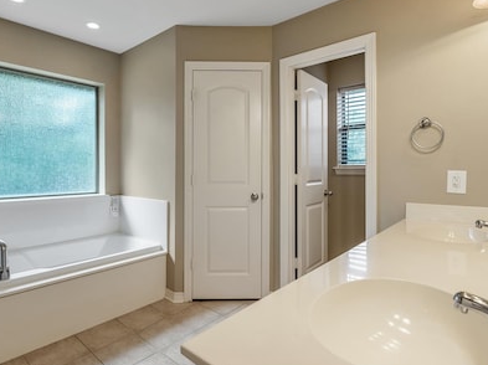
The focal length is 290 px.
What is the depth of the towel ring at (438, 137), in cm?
172.1
